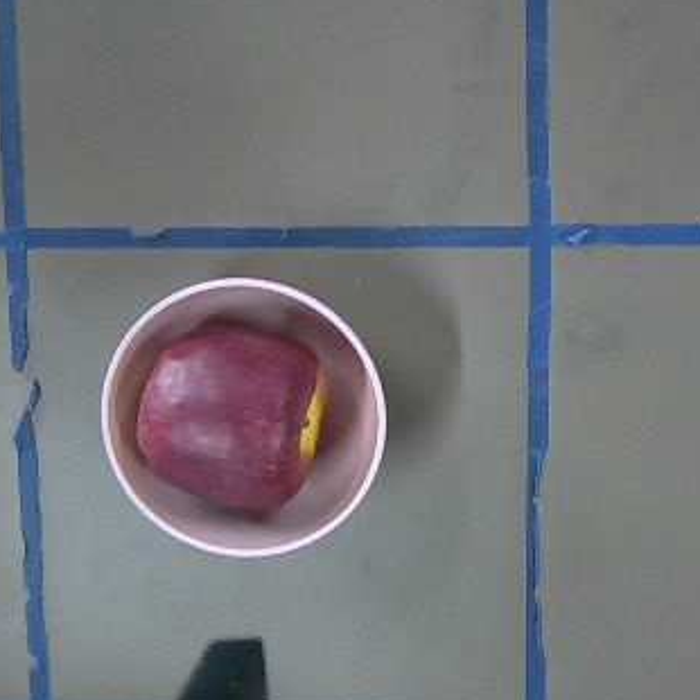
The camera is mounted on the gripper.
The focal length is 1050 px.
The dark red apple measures 7.4 cm across.
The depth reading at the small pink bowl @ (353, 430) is 47.9 cm.
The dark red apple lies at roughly 43.0 cm from the camera.
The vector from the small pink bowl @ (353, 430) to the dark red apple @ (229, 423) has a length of 6.6 cm.
